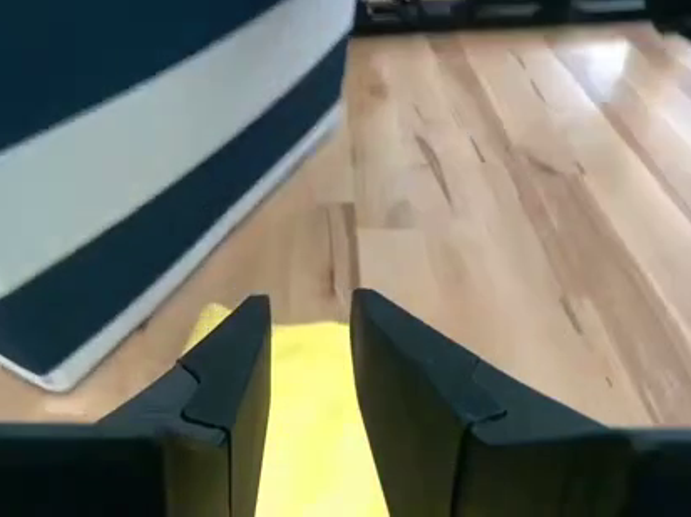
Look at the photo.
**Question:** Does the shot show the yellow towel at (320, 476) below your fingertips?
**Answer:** yes

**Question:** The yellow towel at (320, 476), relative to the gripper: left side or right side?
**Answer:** right

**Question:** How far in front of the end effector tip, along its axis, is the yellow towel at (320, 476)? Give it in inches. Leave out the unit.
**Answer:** 3.7

